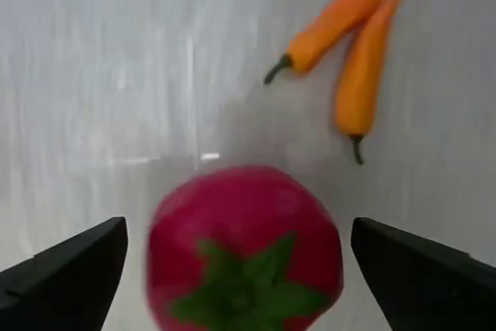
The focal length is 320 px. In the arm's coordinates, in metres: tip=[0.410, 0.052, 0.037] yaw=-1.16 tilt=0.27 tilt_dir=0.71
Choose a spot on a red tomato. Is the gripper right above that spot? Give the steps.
Red tomato: pixel (245, 262)
Spot straight below the gripper: (242, 237)
Gap right in the image ≈ 0.001 m
Gap up in the image ≈ -0.001 m
Image right, in the arm's axes = (cos(yaw), sin(yaw)) = (cos(-1.16), sin(-1.16)) = (0.399, -0.917)
Image up, in the arm's axes = (-sin(yaw), cos(yaw)) = (0.917, 0.399)
Move = gap right × image right + gap up × image up = 0.001 × (0.399, -0.917) + (-0.001) × (0.917, 0.399) = (-0.001, -0.001) m
Goal = tip + move = (0.410, 0.052) + (-0.001, -0.001) = (0.409, 0.051) m
Distance to move = √((-0.001)² + (-0.001)²) = 0.001 m
Lined up (within 0.02 m)? 0.001 < 0.02, so yes
